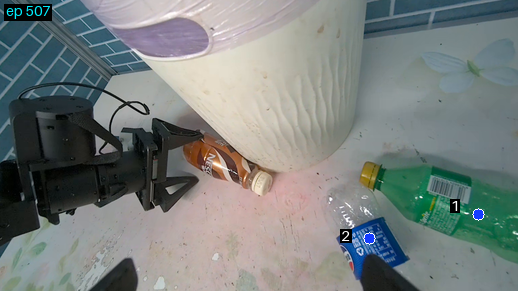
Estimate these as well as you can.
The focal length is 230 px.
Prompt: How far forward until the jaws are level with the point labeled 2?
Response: about 10.0 cm

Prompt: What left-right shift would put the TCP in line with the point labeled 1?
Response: 21.5 cm to the right

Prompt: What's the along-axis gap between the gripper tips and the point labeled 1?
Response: about 9.3 cm

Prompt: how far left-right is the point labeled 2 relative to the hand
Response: 12.6 cm to the right

